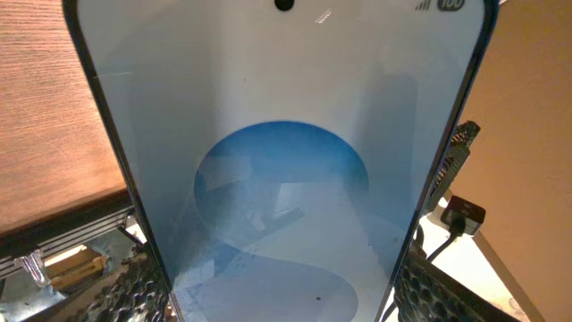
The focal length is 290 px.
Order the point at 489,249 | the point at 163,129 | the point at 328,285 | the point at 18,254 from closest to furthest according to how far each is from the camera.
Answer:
the point at 163,129
the point at 328,285
the point at 18,254
the point at 489,249

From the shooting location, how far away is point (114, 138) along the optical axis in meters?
0.06

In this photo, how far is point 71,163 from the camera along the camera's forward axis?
232 millimetres

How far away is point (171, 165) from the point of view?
0.07 meters

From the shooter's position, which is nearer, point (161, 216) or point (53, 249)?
point (161, 216)

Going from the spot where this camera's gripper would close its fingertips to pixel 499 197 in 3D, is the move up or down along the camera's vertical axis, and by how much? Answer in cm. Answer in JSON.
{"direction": "down", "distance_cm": 5.9}

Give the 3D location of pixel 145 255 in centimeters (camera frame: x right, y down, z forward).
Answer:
(-3.9, 2.6, 8.0)

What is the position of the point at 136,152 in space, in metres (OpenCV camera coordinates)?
(-0.034, -0.002, 0.065)

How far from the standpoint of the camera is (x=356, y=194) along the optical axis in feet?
0.24

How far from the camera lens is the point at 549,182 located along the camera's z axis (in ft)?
2.17

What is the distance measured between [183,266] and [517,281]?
38.48 inches

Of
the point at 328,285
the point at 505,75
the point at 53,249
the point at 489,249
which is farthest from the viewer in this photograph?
the point at 489,249

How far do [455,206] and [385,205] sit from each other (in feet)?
1.15

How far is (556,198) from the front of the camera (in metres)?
0.66

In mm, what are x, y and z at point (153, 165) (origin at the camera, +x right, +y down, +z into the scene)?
(-31, 1, 67)

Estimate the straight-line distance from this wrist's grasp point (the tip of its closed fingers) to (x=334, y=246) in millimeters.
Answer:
21

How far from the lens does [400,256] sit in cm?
8.7

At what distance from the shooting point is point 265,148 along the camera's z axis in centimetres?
6.6

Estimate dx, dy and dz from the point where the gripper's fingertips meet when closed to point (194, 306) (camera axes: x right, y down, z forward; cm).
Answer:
(-3.0, 1.6, 0.3)

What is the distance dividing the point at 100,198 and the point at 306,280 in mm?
307

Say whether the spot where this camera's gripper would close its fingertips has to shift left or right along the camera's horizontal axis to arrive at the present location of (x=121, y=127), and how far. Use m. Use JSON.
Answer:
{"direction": "left", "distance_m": 0.034}

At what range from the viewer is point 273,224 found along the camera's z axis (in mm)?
79

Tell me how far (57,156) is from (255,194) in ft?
0.71

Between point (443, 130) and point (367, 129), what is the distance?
0.056 ft

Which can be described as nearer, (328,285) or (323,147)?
(323,147)

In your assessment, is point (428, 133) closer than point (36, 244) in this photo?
Yes

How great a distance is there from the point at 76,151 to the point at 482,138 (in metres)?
0.84
